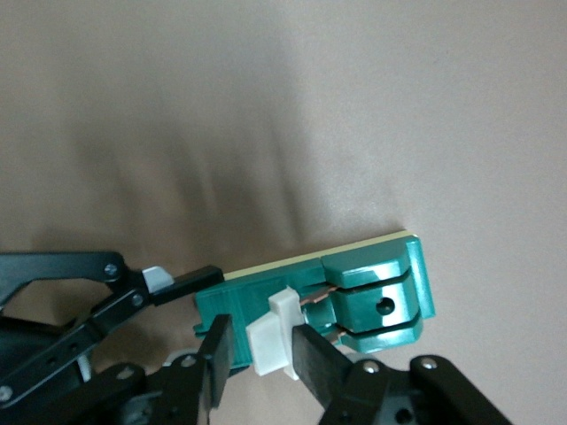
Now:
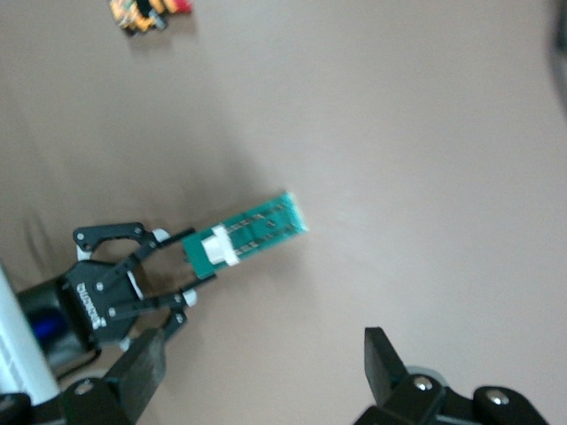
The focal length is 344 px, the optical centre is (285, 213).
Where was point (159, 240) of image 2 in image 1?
[151, 289]
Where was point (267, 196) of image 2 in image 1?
[364, 229]
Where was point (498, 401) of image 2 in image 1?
on the gripper
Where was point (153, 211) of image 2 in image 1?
[150, 219]
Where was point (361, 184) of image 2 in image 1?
[539, 239]
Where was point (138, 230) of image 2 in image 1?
[112, 269]
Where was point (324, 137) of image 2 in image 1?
[492, 140]
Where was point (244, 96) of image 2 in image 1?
[359, 34]
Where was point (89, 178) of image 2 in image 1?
[40, 137]
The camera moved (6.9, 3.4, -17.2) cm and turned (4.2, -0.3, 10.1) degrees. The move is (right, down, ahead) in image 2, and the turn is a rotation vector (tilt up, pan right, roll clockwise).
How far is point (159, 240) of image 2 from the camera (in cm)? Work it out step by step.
Same point in image 1: (151, 289)
Lens distortion: small
Without the rotation = (151, 289) rotated by (-4.2, 0.3, -10.1) degrees = (168, 338)
Parallax in y = 338 − 240 = 98 px
Pixels from centre = 338 − 213 = 125 px
Depth = (focal length × move down − pixels from centre × move ahead) ÷ parallax = (344 × 3.4 − 125 × (-17.2)) ÷ 98 = (1169.6 − (-2150)) ÷ 98 = 3319.6 ÷ 98 = 33.9 cm
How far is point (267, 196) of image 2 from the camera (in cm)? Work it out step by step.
Same point in image 1: (364, 229)
Lens distortion: small
Without the rotation = (364, 229) rotated by (-4.2, 0.3, -10.1) degrees = (370, 240)
Parallax in x = 370 − 267 = 103 px
Pixels from centre = 370 − 285 = 85 px
Depth = (focal length × move right − pixels from centre × move ahead) ÷ parallax = (344 × 6.9 − 85 × (-17.2)) ÷ 103 = (2373.6 − (-1462)) ÷ 103 = 3835.6 ÷ 103 = 37.2 cm
